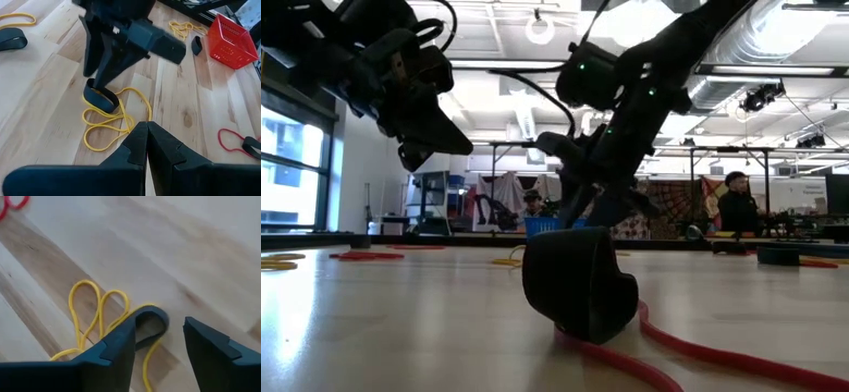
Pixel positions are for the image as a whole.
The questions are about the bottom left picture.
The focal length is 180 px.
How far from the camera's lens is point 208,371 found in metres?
0.07

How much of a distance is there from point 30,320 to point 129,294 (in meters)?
0.12

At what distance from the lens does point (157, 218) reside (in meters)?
0.13

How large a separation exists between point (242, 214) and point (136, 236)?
0.07 metres

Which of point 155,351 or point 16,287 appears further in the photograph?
point 16,287

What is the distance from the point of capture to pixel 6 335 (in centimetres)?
20.4

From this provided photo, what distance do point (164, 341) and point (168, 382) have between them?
0.03 m

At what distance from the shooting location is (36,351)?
0.18 metres

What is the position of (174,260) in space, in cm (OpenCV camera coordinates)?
(3.2, -2.5, 12.6)

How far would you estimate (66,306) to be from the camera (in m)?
0.17

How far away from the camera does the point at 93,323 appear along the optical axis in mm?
154

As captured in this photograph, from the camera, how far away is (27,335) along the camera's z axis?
0.19 m

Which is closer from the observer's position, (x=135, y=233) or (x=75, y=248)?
(x=135, y=233)

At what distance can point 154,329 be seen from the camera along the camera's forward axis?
0.13 metres

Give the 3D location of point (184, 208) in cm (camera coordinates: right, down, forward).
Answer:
(3.9, -6.2, 12.4)

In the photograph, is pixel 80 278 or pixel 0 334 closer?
pixel 80 278

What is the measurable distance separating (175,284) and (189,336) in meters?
0.05
